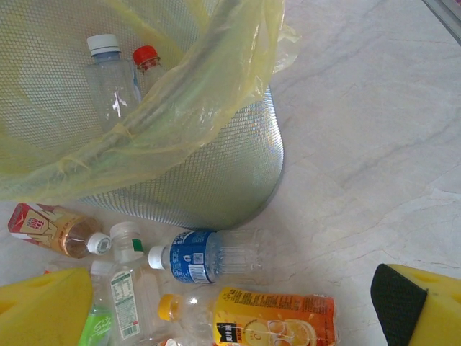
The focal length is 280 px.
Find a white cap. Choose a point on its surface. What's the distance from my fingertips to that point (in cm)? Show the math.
Where the fingertips would meet: at (231, 280), depth ~ 9.3 cm
White cap: at (104, 44), depth ~ 32.0 cm
Forward = object depth - fingertip depth = 32.0 - 9.3 = 22.7 cm
Right of the fingertips ~ -14.2 cm
Down from the fingertips ~ -18.3 cm
Straight-line distance = sqrt(forward**2 + right**2 + down**2) = sqrt(22.7**2 + (-14.2)**2 + (-18.3)**2) = 32.4 cm
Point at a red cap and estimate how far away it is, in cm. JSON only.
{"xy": [147, 60], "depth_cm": 35.9}
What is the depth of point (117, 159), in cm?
13.5
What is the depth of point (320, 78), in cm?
42.9
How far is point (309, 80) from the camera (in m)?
0.434
